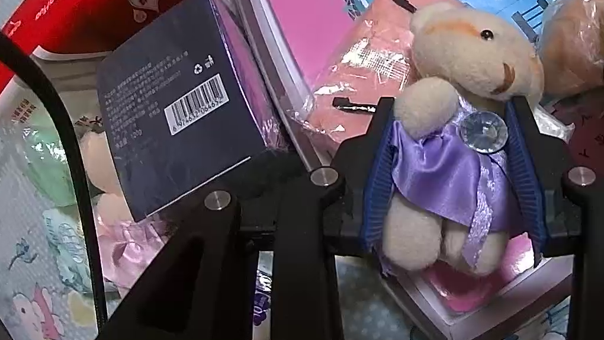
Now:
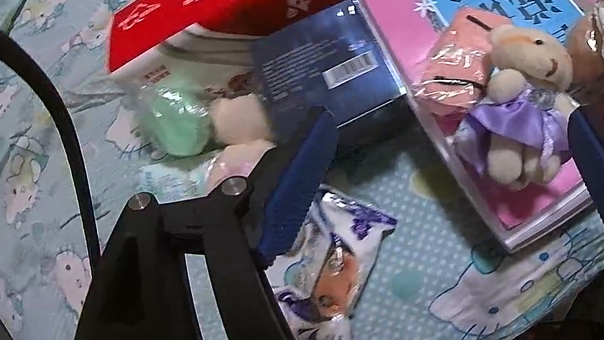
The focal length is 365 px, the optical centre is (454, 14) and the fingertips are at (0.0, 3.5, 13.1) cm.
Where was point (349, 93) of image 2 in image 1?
[190, 144]
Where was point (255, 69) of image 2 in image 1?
[99, 102]
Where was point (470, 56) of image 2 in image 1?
[390, 64]
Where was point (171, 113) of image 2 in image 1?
[38, 159]
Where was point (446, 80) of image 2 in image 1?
[350, 106]
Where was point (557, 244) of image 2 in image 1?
[528, 325]
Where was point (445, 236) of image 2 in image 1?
[374, 312]
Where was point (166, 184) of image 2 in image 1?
[64, 234]
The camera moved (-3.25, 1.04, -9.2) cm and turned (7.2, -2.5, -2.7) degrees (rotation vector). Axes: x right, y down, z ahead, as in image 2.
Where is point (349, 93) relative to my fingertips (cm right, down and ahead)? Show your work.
In image 1: (190, 144)
Lens distortion: too large to triangulate
Depth ≈ 18.7 cm
Right of the camera ≈ -5.7 cm
Down from the camera ≈ 4.3 cm
Offset = (right, down, depth) − fingertips = (-5.7, 4.3, 18.7) − (0.0, 3.5, 13.1) = (-5.7, 0.8, 5.6) cm
Between the fingers? no
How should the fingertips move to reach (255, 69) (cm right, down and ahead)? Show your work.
In image 1: (99, 102)
Lens distortion: too large to triangulate
Depth ≈ 18.8 cm
Right of the camera ≈ -11.6 cm
Down from the camera ≈ 3.2 cm
Offset = (right, down, depth) − fingertips = (-11.6, 3.2, 18.8) − (0.0, 3.5, 13.1) = (-11.6, -0.3, 5.7) cm
Between the fingers? no
